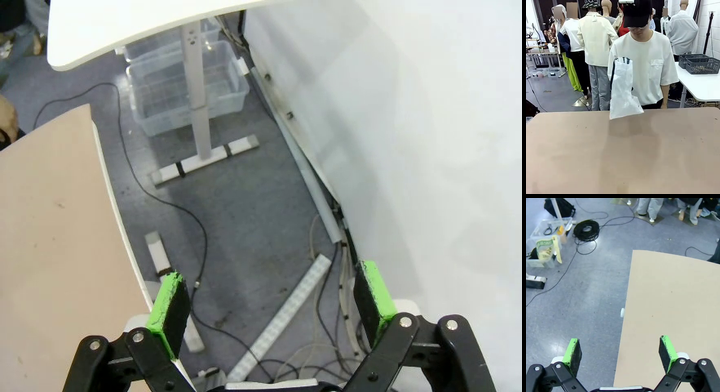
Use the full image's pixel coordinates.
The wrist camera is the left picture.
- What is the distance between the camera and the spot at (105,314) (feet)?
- 1.0 ft
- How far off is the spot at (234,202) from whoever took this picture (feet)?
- 4.1 ft
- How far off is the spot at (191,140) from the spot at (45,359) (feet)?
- 3.8 ft
